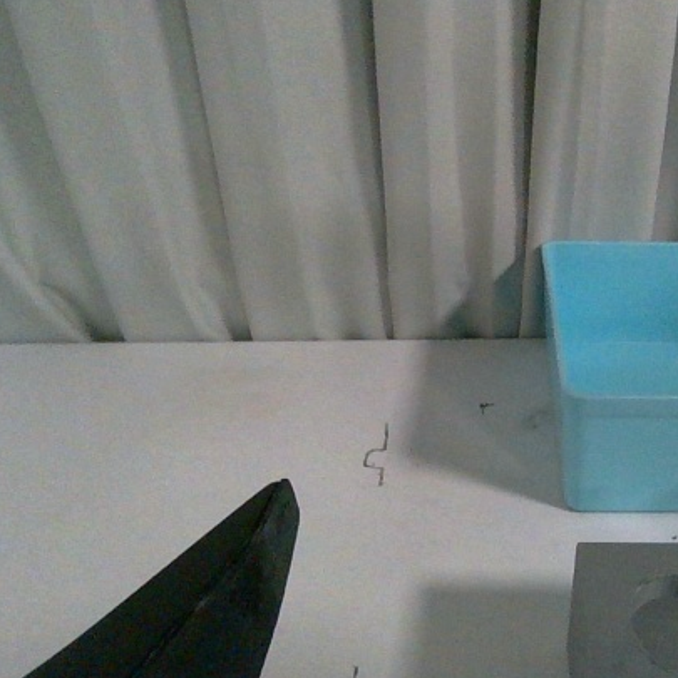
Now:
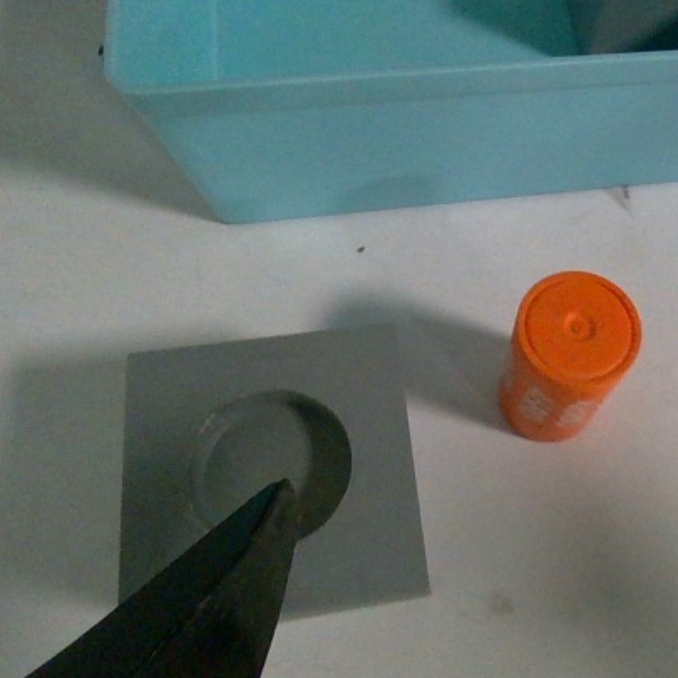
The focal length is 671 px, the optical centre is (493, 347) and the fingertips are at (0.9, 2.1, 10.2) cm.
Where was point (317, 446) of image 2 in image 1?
out of view
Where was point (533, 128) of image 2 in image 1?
out of view
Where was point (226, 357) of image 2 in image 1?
[644, 550]
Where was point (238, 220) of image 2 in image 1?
[584, 507]
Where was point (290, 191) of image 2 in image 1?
[635, 483]
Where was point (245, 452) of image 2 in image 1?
[658, 622]
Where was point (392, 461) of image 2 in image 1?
out of view
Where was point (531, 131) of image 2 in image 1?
out of view
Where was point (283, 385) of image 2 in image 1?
out of view
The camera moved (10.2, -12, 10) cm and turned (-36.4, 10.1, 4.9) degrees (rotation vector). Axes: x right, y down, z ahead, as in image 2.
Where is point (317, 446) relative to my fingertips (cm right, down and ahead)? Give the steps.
In image 1: out of view, so can't triangulate
Depth ≈ 22.6 cm
Right of the camera = (x − centre x) × depth ÷ focal length = (317 − 493) × 22.6 ÷ 671 = -5.9 cm
Down from the camera = (y − centre y) × depth ÷ focal length = (446 − 347) × 22.6 ÷ 671 = 3.3 cm
From the fingertips = (right, down, depth) − fingertips = (-5.9, 3.3, 22.6) − (0.9, 2.1, 10.2) = (-6.8, 1.2, 12.4) cm
Would closing now pinch that exact spot? no
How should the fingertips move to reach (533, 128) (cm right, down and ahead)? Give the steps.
In image 1: out of view, so can't triangulate
Depth ≈ 28.3 cm
Right of the camera = (x − centre x) × depth ÷ focal length = (533 − 493) × 28.3 ÷ 671 = 1.7 cm
Down from the camera = (y − centre y) × depth ÷ focal length = (128 − 347) × 28.3 ÷ 671 = -9.2 cm
From the fingertips = (right, down, depth) − fingertips = (1.7, -9.2, 28.3) − (0.9, 2.1, 10.2) = (0.8, -11.3, 18.1) cm
Would closing now pinch that exact spot? no
